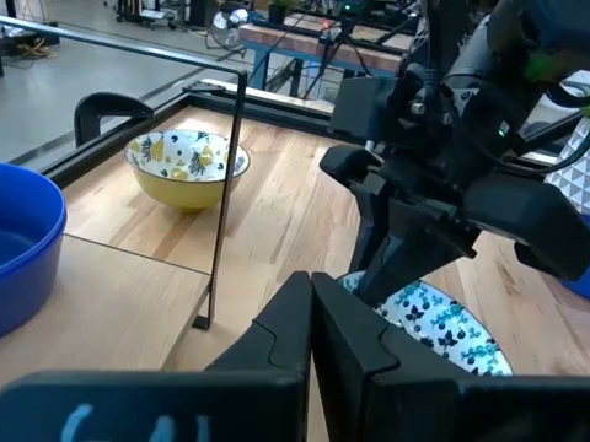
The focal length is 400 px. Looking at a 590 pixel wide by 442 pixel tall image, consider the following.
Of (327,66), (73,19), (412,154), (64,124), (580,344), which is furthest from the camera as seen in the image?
(73,19)

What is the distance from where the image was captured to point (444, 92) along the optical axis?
0.22 m

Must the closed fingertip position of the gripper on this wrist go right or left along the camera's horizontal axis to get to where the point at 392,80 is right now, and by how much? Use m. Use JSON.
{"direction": "right", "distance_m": 0.045}

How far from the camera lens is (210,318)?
28.1cm

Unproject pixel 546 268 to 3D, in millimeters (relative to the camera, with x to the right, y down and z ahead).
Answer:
(128, 24, 206)

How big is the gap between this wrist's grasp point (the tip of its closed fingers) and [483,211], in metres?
0.12

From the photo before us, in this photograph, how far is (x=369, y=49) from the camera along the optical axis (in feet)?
5.33

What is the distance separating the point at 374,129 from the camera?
21.6cm

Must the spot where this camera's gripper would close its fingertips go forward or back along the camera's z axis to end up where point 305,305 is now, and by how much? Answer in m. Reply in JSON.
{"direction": "back", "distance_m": 0.027}

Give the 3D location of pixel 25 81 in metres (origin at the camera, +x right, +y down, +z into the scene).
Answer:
(-2.168, -1.121, 3.097)

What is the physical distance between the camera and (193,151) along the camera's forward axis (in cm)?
44.3

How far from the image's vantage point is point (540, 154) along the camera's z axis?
2.263 feet

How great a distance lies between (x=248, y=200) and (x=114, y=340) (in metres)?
0.26

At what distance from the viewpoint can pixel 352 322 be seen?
0.248 feet

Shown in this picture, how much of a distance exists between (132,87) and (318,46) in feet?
7.87

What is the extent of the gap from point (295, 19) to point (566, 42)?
1782 millimetres

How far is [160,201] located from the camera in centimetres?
37.5

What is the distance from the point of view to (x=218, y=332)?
11.10 inches

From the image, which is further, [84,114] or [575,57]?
[84,114]

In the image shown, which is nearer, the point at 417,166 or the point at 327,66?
the point at 417,166

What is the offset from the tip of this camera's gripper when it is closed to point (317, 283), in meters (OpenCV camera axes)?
(0.000, -0.005, -0.012)

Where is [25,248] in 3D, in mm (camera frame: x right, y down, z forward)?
(-167, 17, 238)

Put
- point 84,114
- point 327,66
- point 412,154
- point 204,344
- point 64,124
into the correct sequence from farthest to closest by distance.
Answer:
point 64,124 > point 327,66 > point 84,114 > point 204,344 > point 412,154

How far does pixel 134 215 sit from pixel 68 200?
0.07 metres

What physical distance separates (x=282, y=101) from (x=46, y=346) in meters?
0.64

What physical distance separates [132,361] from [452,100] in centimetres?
22.2
